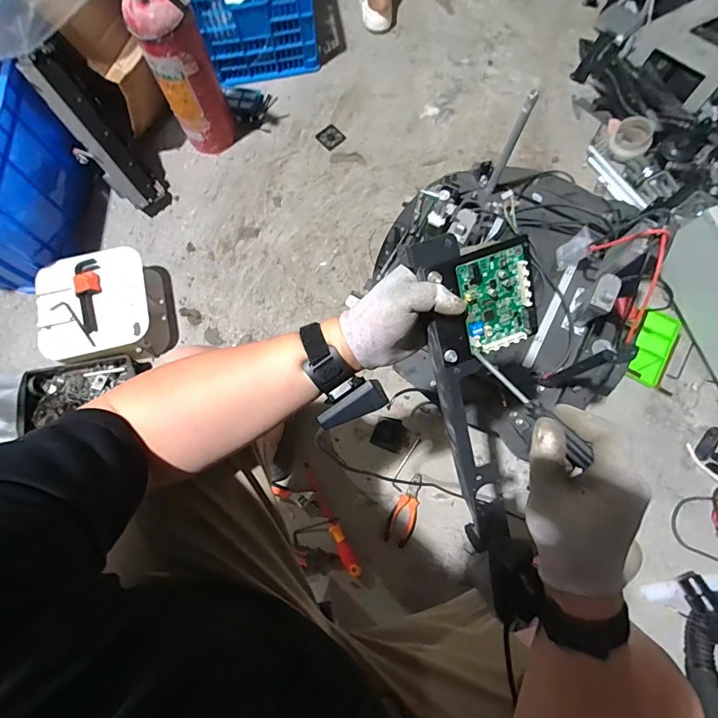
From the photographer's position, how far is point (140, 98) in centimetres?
101.7

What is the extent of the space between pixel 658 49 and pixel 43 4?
4.744ft

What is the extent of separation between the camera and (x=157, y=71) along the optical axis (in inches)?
35.98

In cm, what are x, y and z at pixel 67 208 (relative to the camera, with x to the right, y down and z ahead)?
(-76.7, -39.6, 108.1)

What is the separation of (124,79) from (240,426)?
100.8 cm

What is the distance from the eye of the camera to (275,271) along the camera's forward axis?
41.78 inches

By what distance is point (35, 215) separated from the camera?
96.6 cm

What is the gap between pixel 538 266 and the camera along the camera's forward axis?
2.858 ft

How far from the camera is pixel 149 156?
1088 millimetres

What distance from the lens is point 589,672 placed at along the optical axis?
0.983 ft

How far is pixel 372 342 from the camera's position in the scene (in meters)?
0.378

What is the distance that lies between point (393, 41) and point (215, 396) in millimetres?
1337

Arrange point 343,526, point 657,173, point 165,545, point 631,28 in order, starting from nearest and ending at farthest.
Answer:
1. point 165,545
2. point 343,526
3. point 657,173
4. point 631,28

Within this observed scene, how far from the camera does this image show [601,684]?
29.6cm

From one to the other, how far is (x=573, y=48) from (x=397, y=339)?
4.584 ft

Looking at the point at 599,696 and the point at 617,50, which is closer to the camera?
the point at 599,696

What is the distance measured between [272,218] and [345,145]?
29.7cm

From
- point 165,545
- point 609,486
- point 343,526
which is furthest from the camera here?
point 343,526

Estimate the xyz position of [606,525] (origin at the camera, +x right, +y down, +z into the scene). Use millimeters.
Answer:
(175, 118, 291)

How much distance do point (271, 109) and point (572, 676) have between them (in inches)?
52.97

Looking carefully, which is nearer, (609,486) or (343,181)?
(609,486)

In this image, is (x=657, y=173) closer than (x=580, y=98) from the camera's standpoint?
Yes

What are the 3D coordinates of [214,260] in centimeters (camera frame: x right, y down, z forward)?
(-37.4, -25.4, 106.5)
